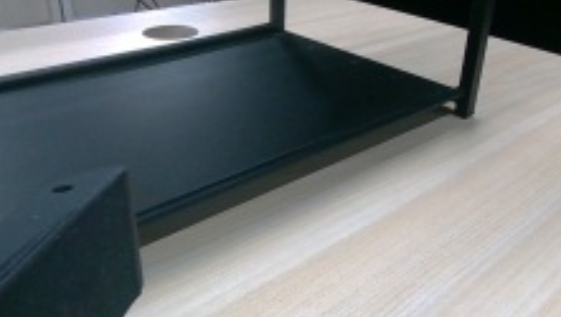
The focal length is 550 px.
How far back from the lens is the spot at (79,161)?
Somewhere near 28.0 cm.

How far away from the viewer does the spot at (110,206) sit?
I'd say 8.7 cm.

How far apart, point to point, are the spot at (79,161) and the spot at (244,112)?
approx 9.4 cm

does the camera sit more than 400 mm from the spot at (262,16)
yes

